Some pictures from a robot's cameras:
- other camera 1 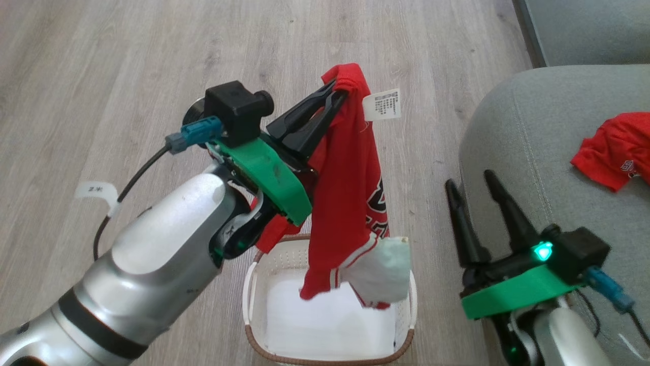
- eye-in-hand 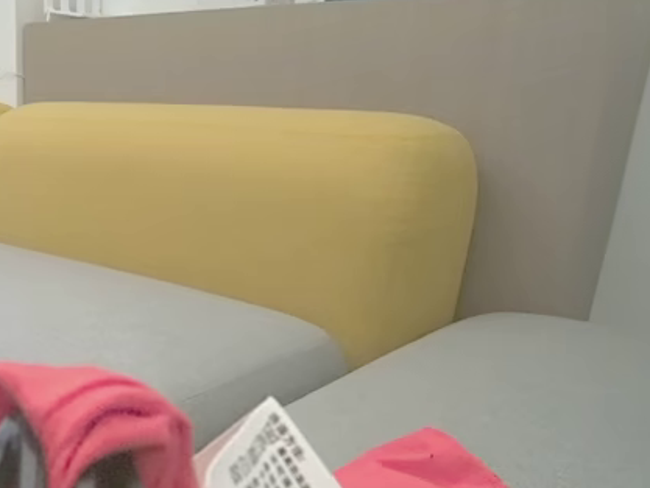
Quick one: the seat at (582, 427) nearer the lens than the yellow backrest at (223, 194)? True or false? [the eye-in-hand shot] True
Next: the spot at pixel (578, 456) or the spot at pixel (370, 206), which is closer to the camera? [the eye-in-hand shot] The spot at pixel (578, 456)
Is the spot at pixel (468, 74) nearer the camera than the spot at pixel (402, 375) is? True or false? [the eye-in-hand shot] False
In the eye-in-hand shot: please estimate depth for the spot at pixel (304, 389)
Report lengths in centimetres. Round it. About 120 centimetres
